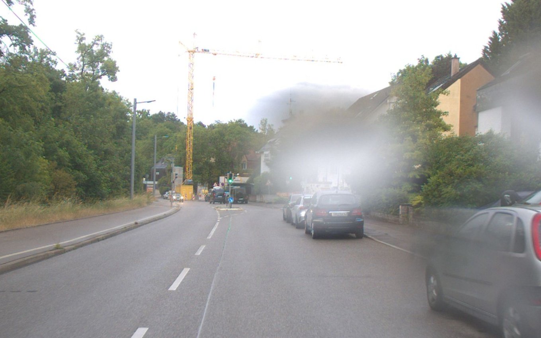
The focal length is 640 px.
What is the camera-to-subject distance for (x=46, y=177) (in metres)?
30.2

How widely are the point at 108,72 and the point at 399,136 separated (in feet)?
170

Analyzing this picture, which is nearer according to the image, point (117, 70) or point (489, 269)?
point (489, 269)

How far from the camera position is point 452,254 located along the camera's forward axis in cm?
813

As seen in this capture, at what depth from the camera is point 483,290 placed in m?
7.16

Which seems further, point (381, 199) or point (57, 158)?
point (57, 158)

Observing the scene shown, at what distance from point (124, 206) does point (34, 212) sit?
19803mm

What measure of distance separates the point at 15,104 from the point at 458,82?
32.6 meters

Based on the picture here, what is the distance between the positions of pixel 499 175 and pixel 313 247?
328 inches

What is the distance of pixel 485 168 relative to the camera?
23.3 meters

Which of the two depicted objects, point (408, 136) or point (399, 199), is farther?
point (408, 136)

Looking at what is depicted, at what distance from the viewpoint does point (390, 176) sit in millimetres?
38227

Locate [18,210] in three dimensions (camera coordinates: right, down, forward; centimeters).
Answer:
(-972, 154, 2467)

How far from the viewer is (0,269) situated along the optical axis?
12.2 meters

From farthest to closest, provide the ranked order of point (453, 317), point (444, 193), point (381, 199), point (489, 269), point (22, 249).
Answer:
point (381, 199) → point (444, 193) → point (22, 249) → point (453, 317) → point (489, 269)

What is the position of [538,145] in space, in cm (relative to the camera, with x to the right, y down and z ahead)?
(1056, -89, 2555)

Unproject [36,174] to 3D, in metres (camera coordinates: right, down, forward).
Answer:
(-10.86, 0.27, 29.70)

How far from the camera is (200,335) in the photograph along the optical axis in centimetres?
705

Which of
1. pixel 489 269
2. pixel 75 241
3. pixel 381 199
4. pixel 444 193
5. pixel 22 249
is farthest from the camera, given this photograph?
pixel 381 199

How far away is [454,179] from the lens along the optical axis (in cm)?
2230

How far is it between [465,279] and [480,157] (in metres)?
16.7

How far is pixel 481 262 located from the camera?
722 cm

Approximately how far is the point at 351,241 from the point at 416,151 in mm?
14602
